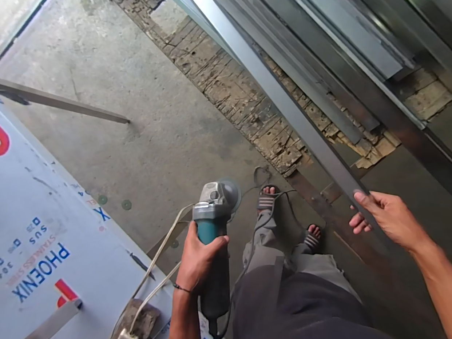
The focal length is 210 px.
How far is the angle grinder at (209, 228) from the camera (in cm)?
44.8
